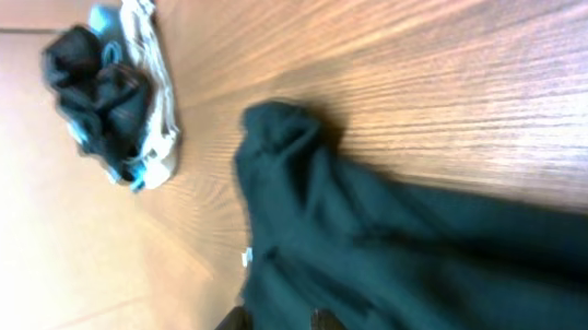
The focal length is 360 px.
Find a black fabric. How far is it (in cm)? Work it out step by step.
Position in the image: (104, 96)
Edge pixels: (79, 127), (128, 65)
Span in the image = √((128 − 79)² + (127 − 65)²) = 79 px
Real span ≈ 10.9 cm
Depth = focal length × real span / span in the image = 360 × 10.9 / 79 = 49.7 cm
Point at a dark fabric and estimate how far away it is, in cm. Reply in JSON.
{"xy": [471, 283], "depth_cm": 15.0}
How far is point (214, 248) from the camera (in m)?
0.45
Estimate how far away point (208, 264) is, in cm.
48.1
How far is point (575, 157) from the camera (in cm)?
12.2
